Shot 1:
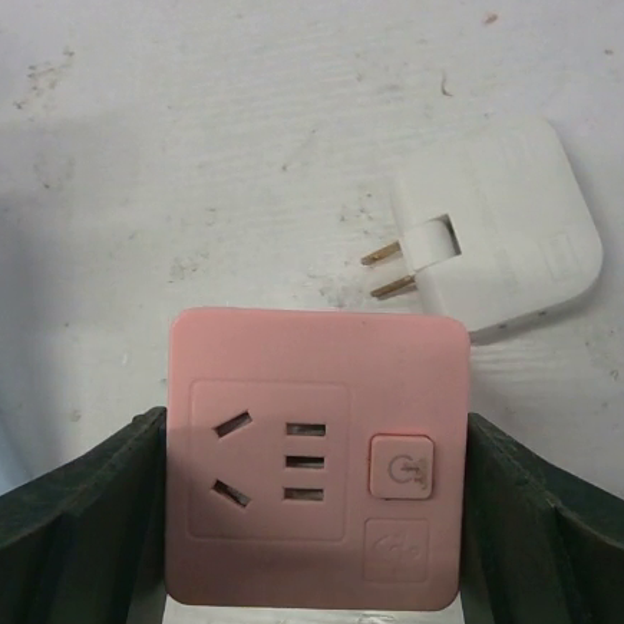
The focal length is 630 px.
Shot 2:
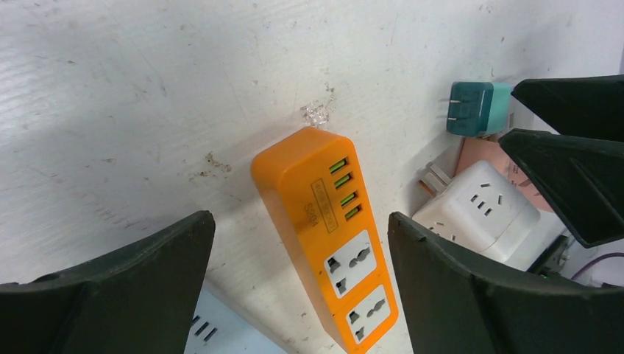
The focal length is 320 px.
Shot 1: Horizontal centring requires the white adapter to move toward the left.
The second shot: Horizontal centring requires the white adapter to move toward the left.
